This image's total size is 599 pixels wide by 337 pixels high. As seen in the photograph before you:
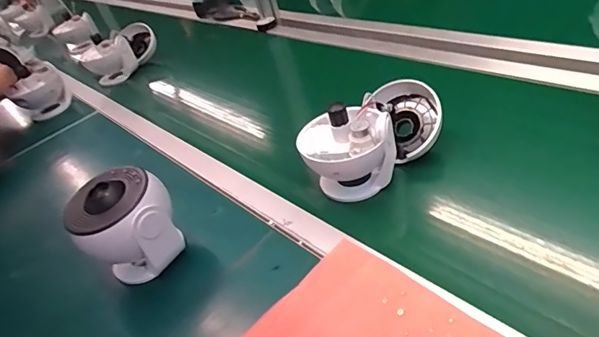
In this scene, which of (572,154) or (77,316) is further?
(572,154)

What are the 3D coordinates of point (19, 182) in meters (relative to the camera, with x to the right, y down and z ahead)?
(-0.545, 0.027, 0.920)

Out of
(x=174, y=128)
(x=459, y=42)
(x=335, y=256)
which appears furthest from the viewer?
(x=174, y=128)

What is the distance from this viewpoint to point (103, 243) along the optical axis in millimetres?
521

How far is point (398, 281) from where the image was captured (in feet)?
1.456

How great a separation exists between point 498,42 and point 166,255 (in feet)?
2.166

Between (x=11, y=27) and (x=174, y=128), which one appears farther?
(x=11, y=27)

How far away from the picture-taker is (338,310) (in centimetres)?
44.4

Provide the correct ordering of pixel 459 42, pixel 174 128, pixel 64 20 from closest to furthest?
pixel 459 42 < pixel 174 128 < pixel 64 20

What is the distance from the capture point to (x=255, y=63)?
4.292 feet

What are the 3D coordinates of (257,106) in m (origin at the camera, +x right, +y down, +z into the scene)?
(-0.130, -0.193, 1.431)

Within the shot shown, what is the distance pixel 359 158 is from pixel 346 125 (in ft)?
0.158

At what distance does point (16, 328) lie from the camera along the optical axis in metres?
0.584

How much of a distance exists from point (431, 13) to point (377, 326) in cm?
205.0

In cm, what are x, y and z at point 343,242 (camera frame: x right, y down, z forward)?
(5.0, 8.3, 51.0)

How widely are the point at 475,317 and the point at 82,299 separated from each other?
47.2 cm

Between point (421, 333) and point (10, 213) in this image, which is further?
point (10, 213)

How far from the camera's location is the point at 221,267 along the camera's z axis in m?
0.571

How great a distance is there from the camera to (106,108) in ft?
3.723

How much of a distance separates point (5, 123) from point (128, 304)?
816 millimetres

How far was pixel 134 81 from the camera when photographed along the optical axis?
115.8cm

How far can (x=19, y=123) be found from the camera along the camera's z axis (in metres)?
1.133
